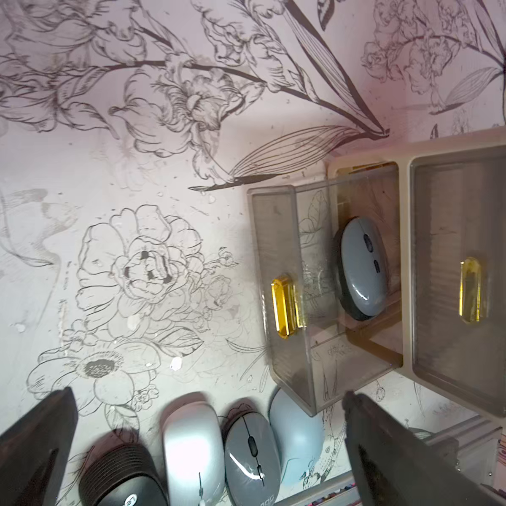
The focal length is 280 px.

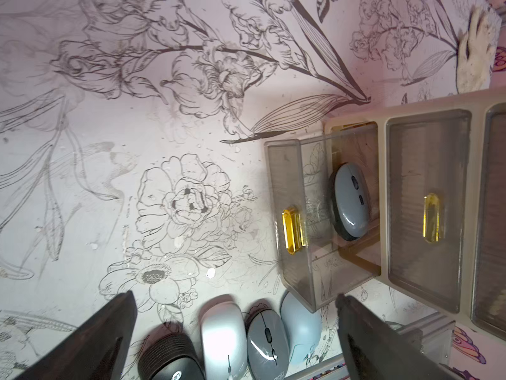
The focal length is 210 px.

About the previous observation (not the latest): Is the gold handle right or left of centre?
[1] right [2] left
1
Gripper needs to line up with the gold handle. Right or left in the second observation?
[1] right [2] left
1
